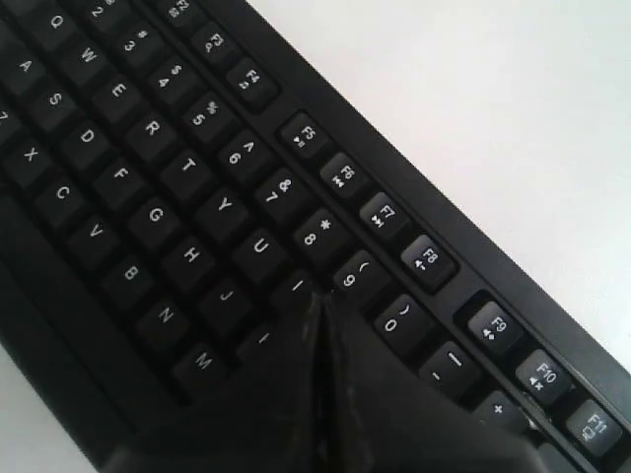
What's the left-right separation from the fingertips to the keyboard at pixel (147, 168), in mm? 58 millimeters to the left
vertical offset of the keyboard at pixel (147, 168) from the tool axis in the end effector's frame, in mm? 31 millimeters up
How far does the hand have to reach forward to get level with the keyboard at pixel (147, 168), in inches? 2.5 inches
